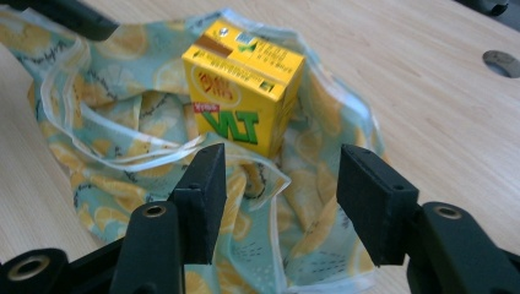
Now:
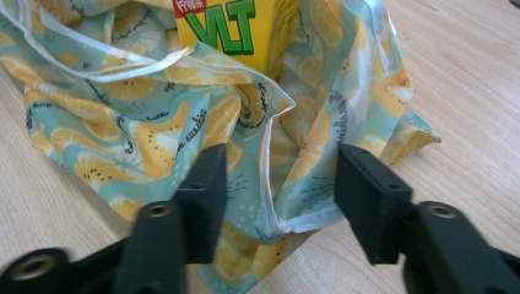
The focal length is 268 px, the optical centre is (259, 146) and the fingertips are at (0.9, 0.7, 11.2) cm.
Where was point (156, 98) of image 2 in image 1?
[175, 175]
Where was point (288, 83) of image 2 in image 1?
[288, 157]
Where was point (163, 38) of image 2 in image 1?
[181, 114]
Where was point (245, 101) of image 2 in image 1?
[247, 176]
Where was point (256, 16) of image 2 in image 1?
[260, 123]
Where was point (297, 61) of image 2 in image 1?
[296, 136]
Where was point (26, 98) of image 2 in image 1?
[71, 180]
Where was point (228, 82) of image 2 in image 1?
[234, 164]
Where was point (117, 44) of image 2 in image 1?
[143, 122]
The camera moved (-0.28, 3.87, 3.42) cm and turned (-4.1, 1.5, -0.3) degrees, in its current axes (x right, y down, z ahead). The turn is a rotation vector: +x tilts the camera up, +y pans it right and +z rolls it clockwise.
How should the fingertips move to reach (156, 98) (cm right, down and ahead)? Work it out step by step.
Match in image 1: (175, 175)
Lens distortion: small
Corrected for the turn = (175, 175) rotated by (4.1, -1.5, 0.3) degrees = (168, 155)
Disparity in y = 155 - 98 = 57 px
Pixels from centre = 155 - 146 = 9 px
Depth = (focal length * move down - pixels from centre * move ahead) / disparity = (268 * 3.87 - 9 * 3.42) / 57 = (1037.16 - 30.78) / 57 = 1006.38 / 57 = 17.7 cm
Right of the camera = (x - centre x) * depth / focal length = (156 - 259) * 17.7 / 268 = -6.8 cm
Down from the camera = (y - centre y) * depth / focal length = (98 - 146) * 17.7 / 268 = -3.2 cm
Offset = (right, down, depth) - fingertips = (-6.8, -3.2, 17.7) - (0.9, 0.7, 11.2) = (-7.7, -3.9, 6.5) cm
Between the fingers? no
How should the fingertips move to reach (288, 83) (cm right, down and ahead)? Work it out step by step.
Match in image 1: (288, 157)
Lens distortion: small
Corrected for the turn = (288, 157) rotated by (4.1, -1.5, 0.3) degrees = (281, 138)
Disparity in y = 138 - 83 = 55 px
Pixels from centre = 138 - 146 = -8 px
Depth = (focal length * move down - pixels from centre * move ahead) / disparity = (268 * 3.87 - (-8) * 3.42) / 55 = (1037.16 - (-27.36)) / 55 = 1064.52 / 55 = 19.4 cm
Right of the camera = (x - centre x) * depth / focal length = (288 - 259) * 19.4 / 268 = 2.1 cm
Down from the camera = (y - centre y) * depth / focal length = (83 - 146) * 19.4 / 268 = -4.6 cm
Offset = (right, down, depth) - fingertips = (2.1, -4.6, 19.4) - (0.9, 0.7, 11.2) = (1.2, -5.3, 8.2) cm
Between the fingers? no
